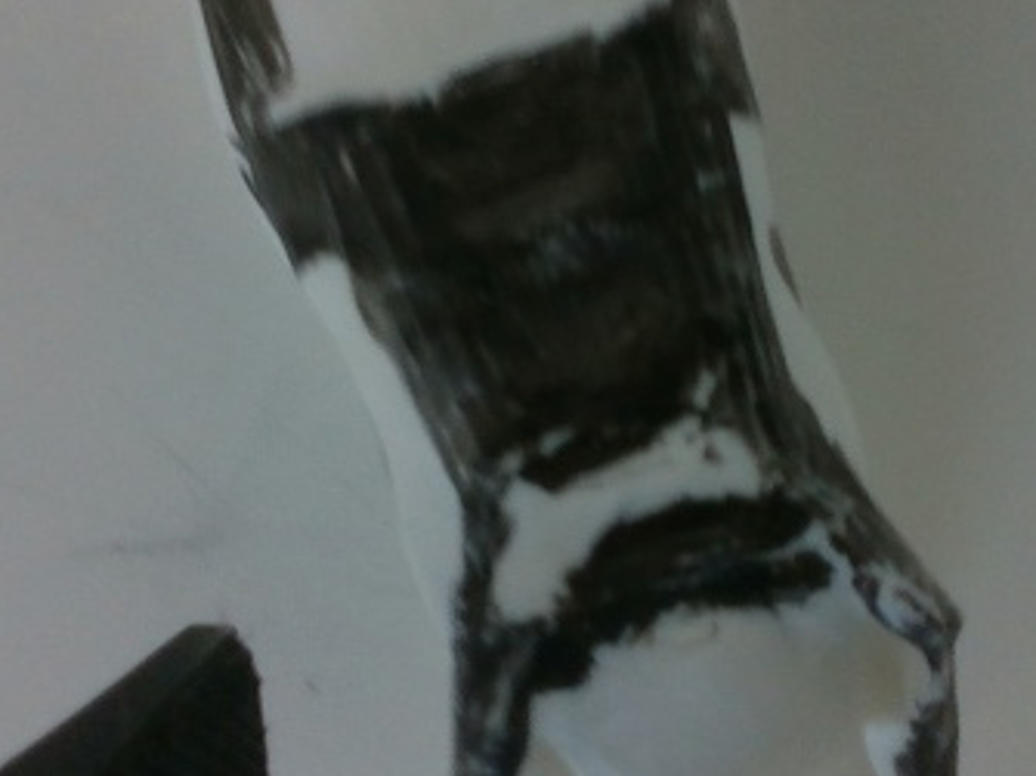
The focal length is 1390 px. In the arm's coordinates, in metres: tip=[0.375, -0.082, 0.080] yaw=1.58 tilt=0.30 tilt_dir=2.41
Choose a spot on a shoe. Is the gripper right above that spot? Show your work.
Shoe: pixel (616, 415)
Going straight down, the gripper lands at: (684, 736)
Error right in the image ≈ -0.006 m
Error up in the image ≈ 0.028 m
Image right, in the arm's axes = (cos(yaw), sin(yaw)) = (cos(1.58), sin(1.58)) = (-0.009, 1.000)
Image up, in the arm's axes = (-sin(yaw), cos(yaw)) = (-1.000, -0.009)
Move = error right × image right + error up × image up = -0.006 × (-0.009, 1.000) + 0.028 × (-1.000, -0.009) = (-0.028, -0.006) m
Target = tip + move = (0.375, -0.082) + (-0.028, -0.006) = (0.347, -0.088) m
Length of the move = √((-0.028)² + (-0.006)²) = 0.029 m
Lined up (within 0.02 m)? 0.029 ≥ 0.02, so no
